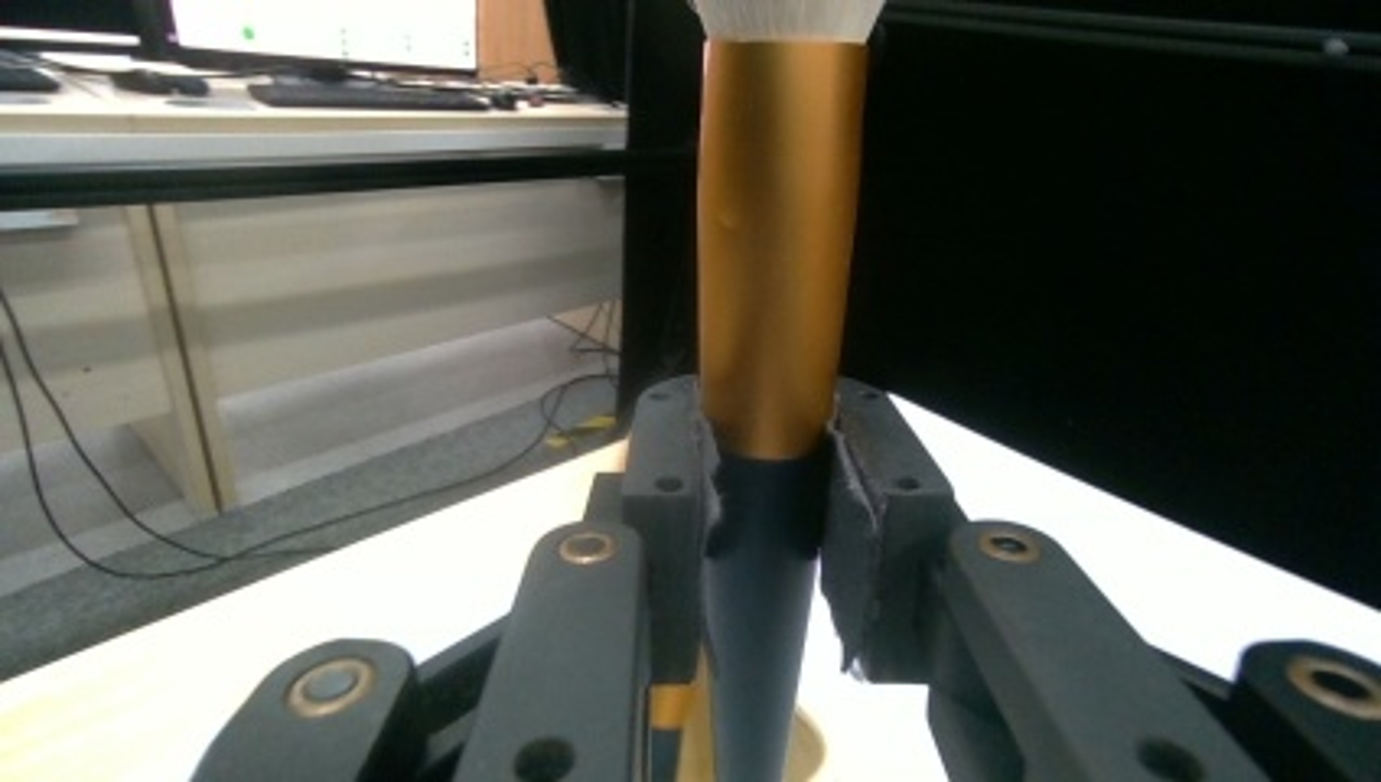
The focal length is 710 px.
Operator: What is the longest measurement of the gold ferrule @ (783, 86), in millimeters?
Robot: 48 millimeters
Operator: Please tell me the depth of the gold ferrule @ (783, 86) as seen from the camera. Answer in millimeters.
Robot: 76 millimeters
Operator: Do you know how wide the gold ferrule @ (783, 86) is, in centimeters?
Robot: 1.8 centimeters
